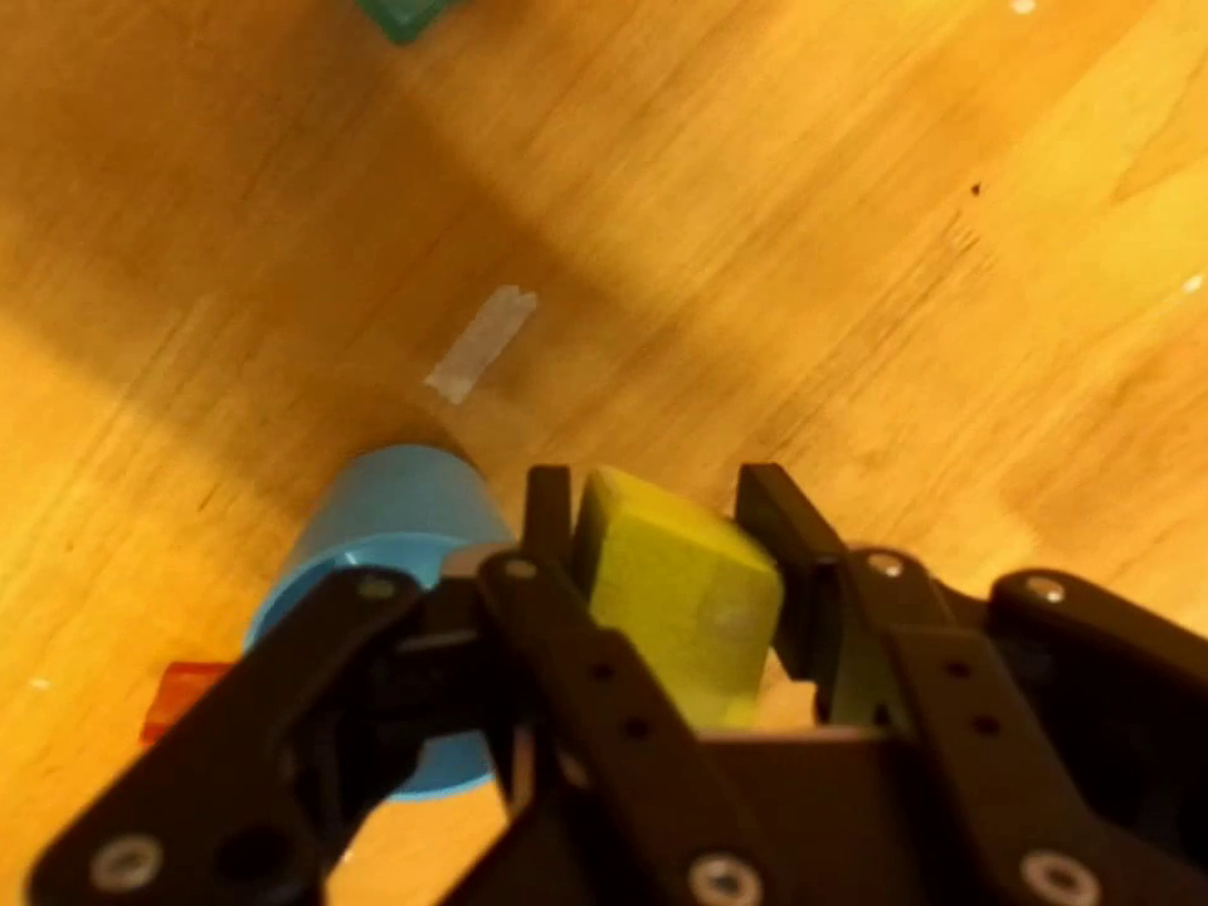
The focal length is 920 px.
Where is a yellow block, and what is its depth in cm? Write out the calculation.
Position in the image: (682, 580)
Edge pixels: (588, 482), (760, 675)
Apparent size = √((760 − 588)² + (675 − 482)²) = 259 px
Actual size ≈ 4.3 cm
Depth = focal length × actual size ÷ apparent size = 920 × 4.3 ÷ 259 = 15.3 cm
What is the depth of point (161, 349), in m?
0.29
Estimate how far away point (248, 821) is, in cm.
8.4
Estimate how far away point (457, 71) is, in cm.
26.4
